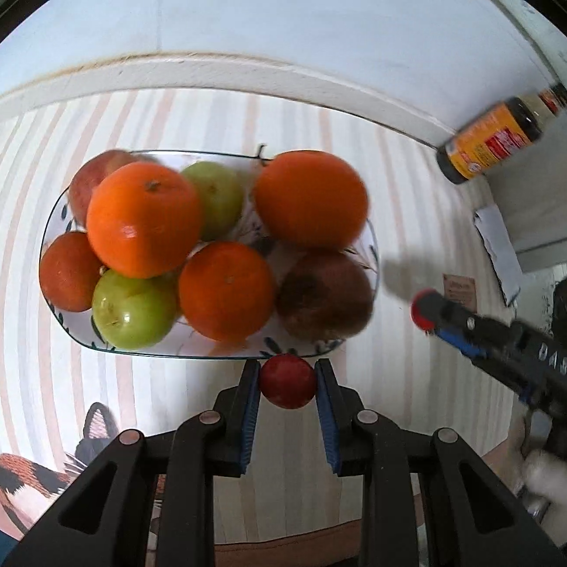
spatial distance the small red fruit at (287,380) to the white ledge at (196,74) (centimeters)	30.4
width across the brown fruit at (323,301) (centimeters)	6.4
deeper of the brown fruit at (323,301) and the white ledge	white ledge
